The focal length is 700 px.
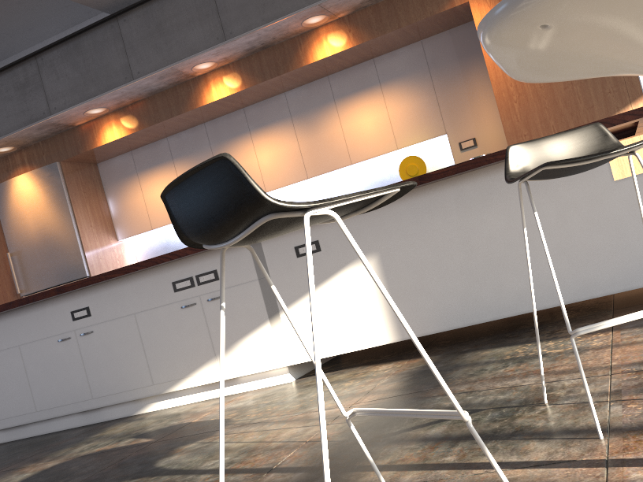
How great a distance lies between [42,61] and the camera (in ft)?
22.5

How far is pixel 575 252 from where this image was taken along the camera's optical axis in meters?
3.51

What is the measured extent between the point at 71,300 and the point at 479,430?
349 cm

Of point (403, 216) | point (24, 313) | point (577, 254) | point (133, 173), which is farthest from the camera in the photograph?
point (133, 173)

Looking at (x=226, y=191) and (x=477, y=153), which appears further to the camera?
(x=477, y=153)

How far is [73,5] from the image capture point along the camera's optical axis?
7.52 meters

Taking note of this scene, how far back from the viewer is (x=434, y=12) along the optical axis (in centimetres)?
584

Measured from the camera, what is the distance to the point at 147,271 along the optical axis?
4561 mm

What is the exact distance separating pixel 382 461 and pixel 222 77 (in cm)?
522

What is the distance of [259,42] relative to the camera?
628 centimetres

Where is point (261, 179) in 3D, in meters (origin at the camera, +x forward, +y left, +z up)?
(7.19, 0.61, 0.62)

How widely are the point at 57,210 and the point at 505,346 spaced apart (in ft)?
18.1

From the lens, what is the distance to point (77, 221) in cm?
748

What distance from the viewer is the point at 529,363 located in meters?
2.87

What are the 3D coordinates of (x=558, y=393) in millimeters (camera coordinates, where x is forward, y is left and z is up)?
(2273, -790, -508)

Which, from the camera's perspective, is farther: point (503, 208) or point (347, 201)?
point (503, 208)

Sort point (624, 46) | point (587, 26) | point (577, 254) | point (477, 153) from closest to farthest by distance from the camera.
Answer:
point (587, 26)
point (624, 46)
point (577, 254)
point (477, 153)

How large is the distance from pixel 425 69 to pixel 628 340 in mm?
4186

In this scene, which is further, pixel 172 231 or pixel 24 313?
pixel 172 231

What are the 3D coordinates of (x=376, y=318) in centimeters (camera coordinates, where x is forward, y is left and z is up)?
(396, -31, -44)

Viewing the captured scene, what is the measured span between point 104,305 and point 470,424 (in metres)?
3.86

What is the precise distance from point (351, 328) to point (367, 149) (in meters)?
3.04

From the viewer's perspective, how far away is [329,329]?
13.4ft
